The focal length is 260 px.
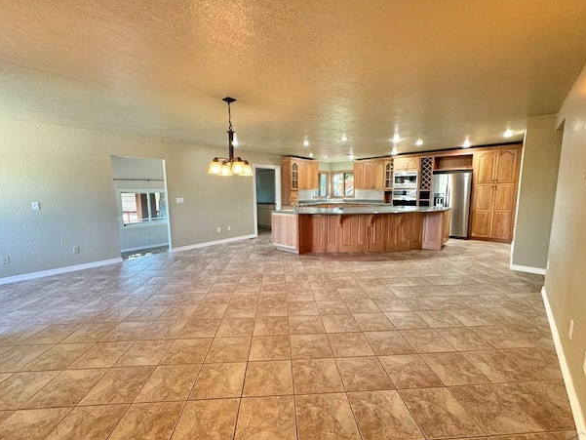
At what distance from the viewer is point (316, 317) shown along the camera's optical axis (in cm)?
273

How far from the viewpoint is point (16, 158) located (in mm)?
3914

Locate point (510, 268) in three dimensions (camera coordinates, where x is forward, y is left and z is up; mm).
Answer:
(4290, -3551, -799)

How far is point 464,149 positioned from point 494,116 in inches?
125

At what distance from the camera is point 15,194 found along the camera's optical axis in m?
3.94

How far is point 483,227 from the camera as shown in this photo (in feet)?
21.4

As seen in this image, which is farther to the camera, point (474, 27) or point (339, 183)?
point (339, 183)

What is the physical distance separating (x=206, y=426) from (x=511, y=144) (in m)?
7.74

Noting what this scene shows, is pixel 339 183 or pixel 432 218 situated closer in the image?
pixel 432 218

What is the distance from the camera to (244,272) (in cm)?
427

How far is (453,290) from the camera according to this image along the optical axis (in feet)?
11.3

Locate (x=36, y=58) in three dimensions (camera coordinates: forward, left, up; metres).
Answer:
(2.02, 1.96, 1.24)

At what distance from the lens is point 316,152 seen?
290 inches

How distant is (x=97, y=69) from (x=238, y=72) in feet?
3.85

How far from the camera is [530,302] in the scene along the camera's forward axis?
9.98ft

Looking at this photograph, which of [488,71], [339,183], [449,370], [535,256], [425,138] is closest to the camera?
[449,370]

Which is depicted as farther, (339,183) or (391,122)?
(339,183)

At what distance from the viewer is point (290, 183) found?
7741mm

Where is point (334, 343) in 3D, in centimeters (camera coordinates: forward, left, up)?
(226, -36, -107)

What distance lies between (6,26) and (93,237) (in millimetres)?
3887

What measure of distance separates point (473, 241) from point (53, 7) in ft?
25.9

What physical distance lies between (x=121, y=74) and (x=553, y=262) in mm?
4590

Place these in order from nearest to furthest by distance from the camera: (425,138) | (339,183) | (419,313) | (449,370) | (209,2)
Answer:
(209,2), (449,370), (419,313), (425,138), (339,183)
